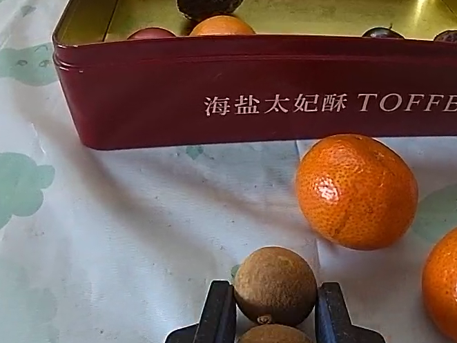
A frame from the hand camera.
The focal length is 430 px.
Which side of the image should the orange near (357, 191) move toward to become horizontally centred?
Answer: Left.
Is the orange near (357, 191) more than 6 centimetres in width? (yes/no)
Answer: No.
